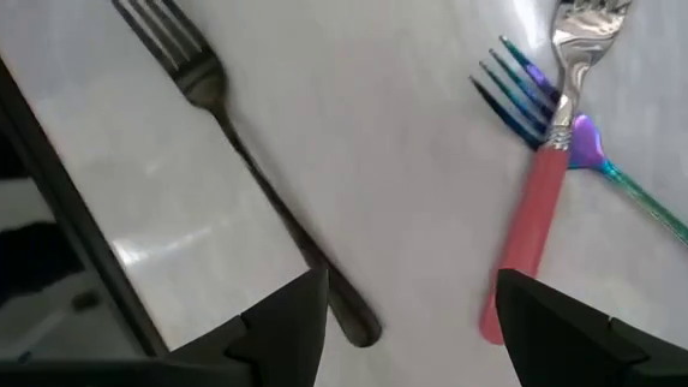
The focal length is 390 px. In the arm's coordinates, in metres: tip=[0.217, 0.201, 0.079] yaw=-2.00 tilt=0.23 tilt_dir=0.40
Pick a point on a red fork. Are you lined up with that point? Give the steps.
Red fork: at (536, 228)
Going straight down, the gripper lands at: (430, 224)
Error right in the image ≈ 0.048 m
Error up in the image ≈ 0.001 m
Image right, in the arm's axes = (cos(yaw), sin(yaw)) = (cos(-2.00), sin(-2.00)) = (-0.416, -0.909)
Image up, in the arm's axes = (-sin(yaw), cos(yaw)) = (0.909, -0.416)
Move = error right × image right + error up × image up = 0.048 × (-0.416, -0.909) + 0.001 × (0.909, -0.416) = (-0.019, -0.044) m
New position = tip + move = (0.217, 0.201) + (-0.019, -0.044) = (0.198, 0.157) m
Distance to move = √((-0.019)² + (-0.044)²) = 0.048 m
Lined up (within 0.02 m)? 0.048 ≥ 0.02, so no
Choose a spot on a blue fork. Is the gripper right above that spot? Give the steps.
Blue fork: at (662, 216)
Going straight down, the gripper lands at: (430, 224)
Error right in the image ≈ 0.104 m
Error up in the image ≈ 0.007 m
Image right, in the arm's axes = (cos(yaw), sin(yaw)) = (cos(-2.00), sin(-2.00)) = (-0.416, -0.909)
Image up, in the arm's axes = (-sin(yaw), cos(yaw)) = (0.909, -0.416)
Move = error right × image right + error up × image up = 0.104 × (-0.416, -0.909) + 0.007 × (0.909, -0.416) = (-0.037, -0.097) m
New position = tip + move = (0.217, 0.201) + (-0.037, -0.097) = (0.180, 0.104) m
Distance to move = √((-0.037)² + (-0.097)²) = 0.104 m
Lined up (within 0.02 m)? 0.104 ≥ 0.02, so no
